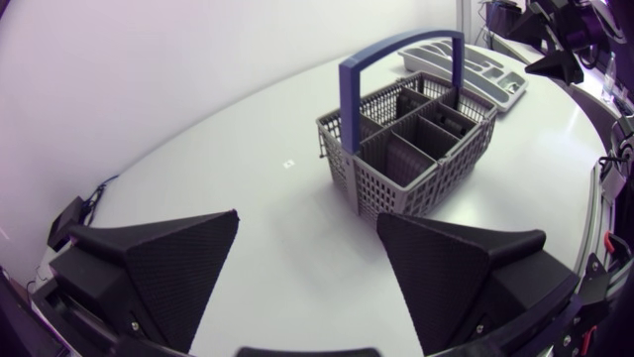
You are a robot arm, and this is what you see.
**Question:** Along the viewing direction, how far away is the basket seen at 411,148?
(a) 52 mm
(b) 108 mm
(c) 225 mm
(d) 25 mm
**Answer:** c

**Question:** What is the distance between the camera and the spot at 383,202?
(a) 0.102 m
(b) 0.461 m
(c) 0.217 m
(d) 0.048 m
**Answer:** c

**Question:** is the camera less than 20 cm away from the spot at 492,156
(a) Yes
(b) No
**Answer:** b

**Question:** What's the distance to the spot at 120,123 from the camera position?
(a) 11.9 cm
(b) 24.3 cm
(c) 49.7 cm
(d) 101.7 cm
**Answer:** c

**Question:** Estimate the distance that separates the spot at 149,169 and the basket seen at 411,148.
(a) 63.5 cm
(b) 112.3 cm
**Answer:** a

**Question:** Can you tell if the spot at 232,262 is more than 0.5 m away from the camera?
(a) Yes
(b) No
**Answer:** b

